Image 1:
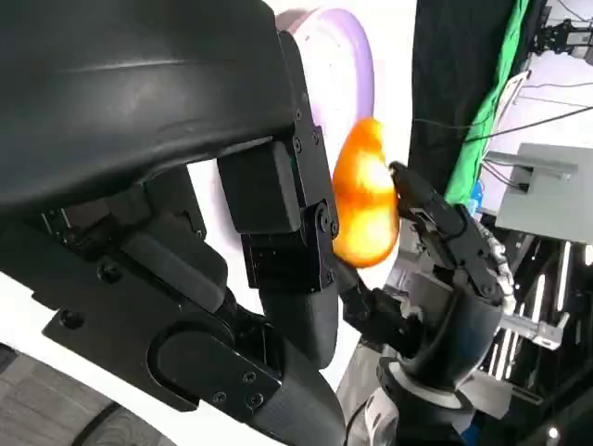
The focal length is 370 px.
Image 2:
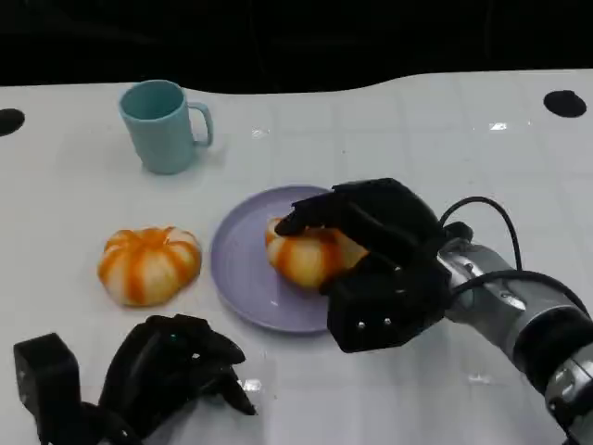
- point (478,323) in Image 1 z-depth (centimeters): 20.7
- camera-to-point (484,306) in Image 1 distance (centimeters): 20.4
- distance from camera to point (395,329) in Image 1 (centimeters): 24.9
